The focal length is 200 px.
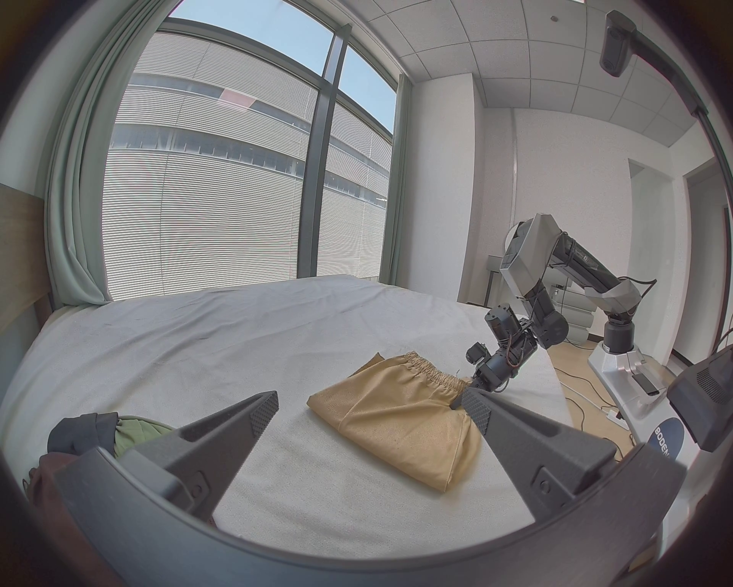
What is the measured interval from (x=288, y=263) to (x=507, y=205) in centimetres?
264.0

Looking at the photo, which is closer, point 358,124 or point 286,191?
point 286,191

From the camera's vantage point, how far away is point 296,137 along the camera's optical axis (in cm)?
121.3

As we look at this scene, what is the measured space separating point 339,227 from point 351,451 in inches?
66.17

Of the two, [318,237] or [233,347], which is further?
[318,237]

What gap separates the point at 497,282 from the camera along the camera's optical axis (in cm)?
226.4

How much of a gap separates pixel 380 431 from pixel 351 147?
2069 mm

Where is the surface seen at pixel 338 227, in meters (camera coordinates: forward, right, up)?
(1.683, -0.241, 0.582)

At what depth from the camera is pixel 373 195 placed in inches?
77.29

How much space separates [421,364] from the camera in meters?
0.398

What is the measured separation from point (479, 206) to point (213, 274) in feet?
8.667

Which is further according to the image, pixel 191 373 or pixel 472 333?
pixel 472 333

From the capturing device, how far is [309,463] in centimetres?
20.4

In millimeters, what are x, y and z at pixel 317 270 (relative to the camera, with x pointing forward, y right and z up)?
(1596, -398, 192)

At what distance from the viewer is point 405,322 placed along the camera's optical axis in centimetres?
74.0

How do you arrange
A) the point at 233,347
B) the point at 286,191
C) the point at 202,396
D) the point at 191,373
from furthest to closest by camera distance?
the point at 286,191 → the point at 233,347 → the point at 191,373 → the point at 202,396

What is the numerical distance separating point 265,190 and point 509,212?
8.794 feet

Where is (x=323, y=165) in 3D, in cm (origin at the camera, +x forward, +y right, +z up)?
(132.2, -32.3, 96.9)

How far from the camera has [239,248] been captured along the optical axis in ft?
3.654

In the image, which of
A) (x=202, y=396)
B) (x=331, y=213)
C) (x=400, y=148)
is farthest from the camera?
(x=400, y=148)

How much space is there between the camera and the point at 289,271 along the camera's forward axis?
1481 millimetres

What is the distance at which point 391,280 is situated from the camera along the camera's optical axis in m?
2.213

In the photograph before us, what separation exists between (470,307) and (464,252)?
1.037 m
